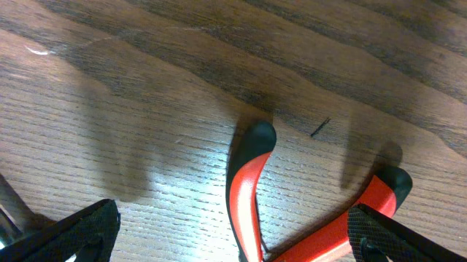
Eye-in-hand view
(1) Which one, up or down in the camera frame, makes the tool point straight at the red-handled pliers?
Solution: Down.
(2) Camera view: the red-handled pliers left or right of the gripper?
Solution: Right.
